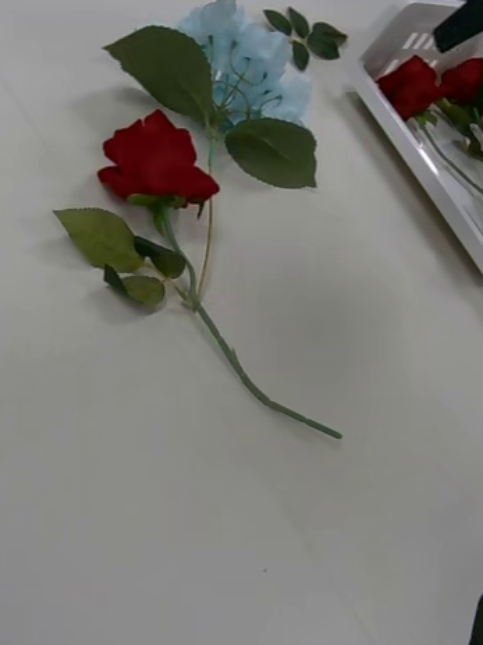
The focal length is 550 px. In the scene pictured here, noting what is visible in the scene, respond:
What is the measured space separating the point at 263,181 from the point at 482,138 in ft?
1.337

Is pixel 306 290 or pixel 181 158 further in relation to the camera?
pixel 306 290

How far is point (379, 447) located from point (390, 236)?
0.848 feet

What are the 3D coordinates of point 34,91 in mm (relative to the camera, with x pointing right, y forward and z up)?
(-181, 475, 201)

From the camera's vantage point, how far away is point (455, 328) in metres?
0.603

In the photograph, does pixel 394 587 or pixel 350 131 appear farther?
pixel 350 131

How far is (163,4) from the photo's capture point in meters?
0.620

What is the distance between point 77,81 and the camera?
1.654ft

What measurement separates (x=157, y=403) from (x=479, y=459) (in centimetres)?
32.8

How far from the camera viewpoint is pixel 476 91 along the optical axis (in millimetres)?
754

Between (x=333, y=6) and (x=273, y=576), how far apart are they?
2.594ft

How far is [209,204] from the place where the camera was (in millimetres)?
511

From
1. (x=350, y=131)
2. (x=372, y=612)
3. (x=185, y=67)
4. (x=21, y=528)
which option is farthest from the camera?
(x=350, y=131)

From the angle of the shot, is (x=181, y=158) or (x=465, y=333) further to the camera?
(x=465, y=333)

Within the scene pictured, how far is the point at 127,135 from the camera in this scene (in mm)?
429

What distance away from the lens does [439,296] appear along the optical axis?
614 millimetres

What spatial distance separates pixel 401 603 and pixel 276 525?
121mm

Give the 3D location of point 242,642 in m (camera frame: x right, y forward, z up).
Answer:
(0.001, 0.346, -0.208)

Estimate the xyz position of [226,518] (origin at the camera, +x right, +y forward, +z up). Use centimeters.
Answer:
(-1.1, 37.9, -13.8)

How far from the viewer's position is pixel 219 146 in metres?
0.554

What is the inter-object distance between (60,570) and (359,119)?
2.037ft

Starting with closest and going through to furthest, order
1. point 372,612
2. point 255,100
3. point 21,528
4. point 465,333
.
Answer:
point 21,528
point 372,612
point 255,100
point 465,333

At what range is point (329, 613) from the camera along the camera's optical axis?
15.07 inches
